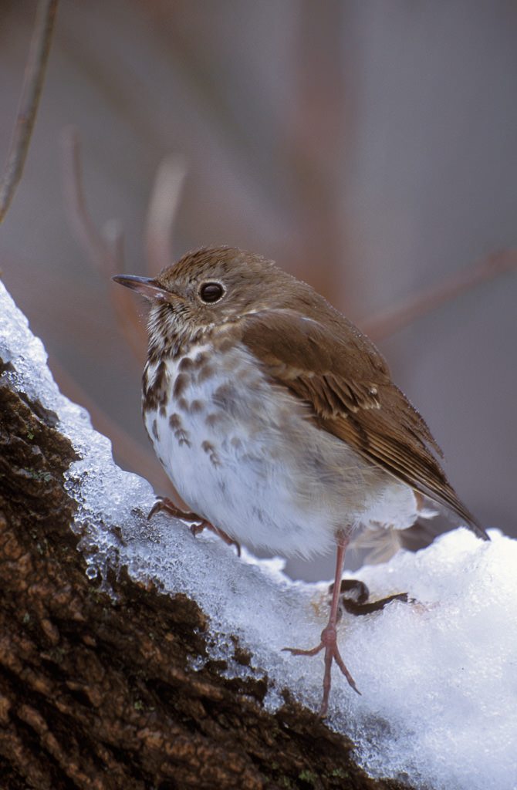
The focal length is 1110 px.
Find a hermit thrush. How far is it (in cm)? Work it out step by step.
Location: (281, 415)
Endpoints: (167, 269), (356, 690)
Size in pixels = sqrt((356 - 167)^2 + (690 - 269)^2) = 461 px
Actual size: about 12.5 cm
Distance = focal length * actual size / size in pixels = 1110 * 12.5 / 461 = 30.1 cm
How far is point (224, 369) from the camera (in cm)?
29.4
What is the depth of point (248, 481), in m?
0.287
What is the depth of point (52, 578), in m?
0.252
